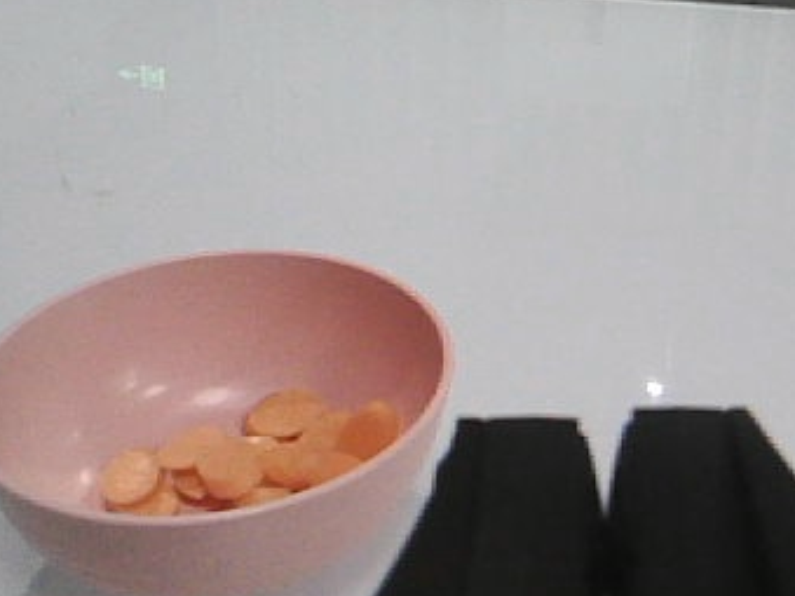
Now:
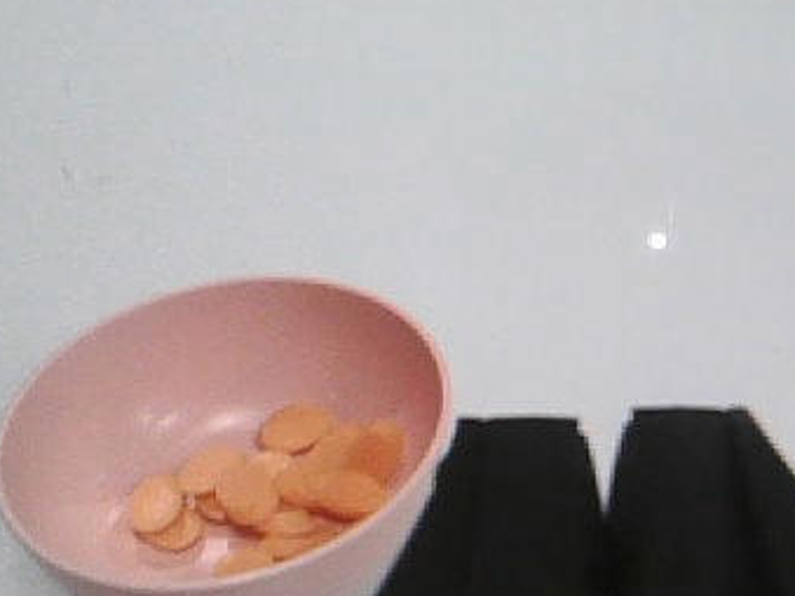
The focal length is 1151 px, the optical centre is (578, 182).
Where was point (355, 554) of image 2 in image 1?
[344, 510]
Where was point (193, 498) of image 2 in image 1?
[172, 474]
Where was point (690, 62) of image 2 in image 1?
[701, 114]
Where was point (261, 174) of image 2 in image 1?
[263, 192]
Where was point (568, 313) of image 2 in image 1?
[575, 327]
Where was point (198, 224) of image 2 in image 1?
[195, 232]
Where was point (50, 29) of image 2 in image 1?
[60, 60]
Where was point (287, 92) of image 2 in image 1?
[294, 123]
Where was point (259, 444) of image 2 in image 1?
[245, 429]
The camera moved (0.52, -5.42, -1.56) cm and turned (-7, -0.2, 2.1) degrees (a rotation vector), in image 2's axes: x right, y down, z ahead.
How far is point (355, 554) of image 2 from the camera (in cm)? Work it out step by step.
In image 1: (344, 510)
Lens distortion: small
With the camera's turn undone = (344, 510) rotated by (7, 0.2, -2.1) degrees = (364, 370)
Disparity in y = 370 − 554 = -184 px
Pixels from centre = 370 − 182 = 188 px
Depth = (focal length × move down − pixels from centre × move ahead) ÷ disparity = (1151 × (-5.42) − 188 × (-1.56)) ÷ (-184) = (-6238.42 − (-293.28)) ÷ (-184) = -5945.14 ÷ (-184) = 32.3 cm
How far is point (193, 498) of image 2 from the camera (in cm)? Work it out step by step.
In image 1: (172, 474)
Lens distortion: small
With the camera's turn undone = (172, 474) rotated by (7, 0.2, -2.1) degrees = (194, 342)
Disparity in y = 342 − 498 = -156 px
Pixels from centre = 342 − 182 = 160 px
Depth = (focal length × move down − pixels from centre × move ahead) ÷ disparity = (1151 × (-5.42) − 160 × (-1.56)) ÷ (-156) = (-6238.42 − (-249.6)) ÷ (-156) = -5988.82 ÷ (-156) = 38.4 cm
